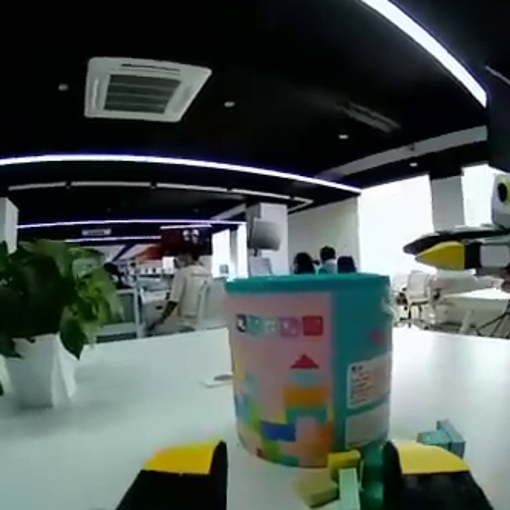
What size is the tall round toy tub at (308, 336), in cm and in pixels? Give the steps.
True size ≈ 17.1 cm
Edges: (233, 370), (389, 370)
Size in pixels = 389 - 233 = 156 px
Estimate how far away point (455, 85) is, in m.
2.55
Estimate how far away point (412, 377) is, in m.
0.59
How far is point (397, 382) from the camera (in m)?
0.58
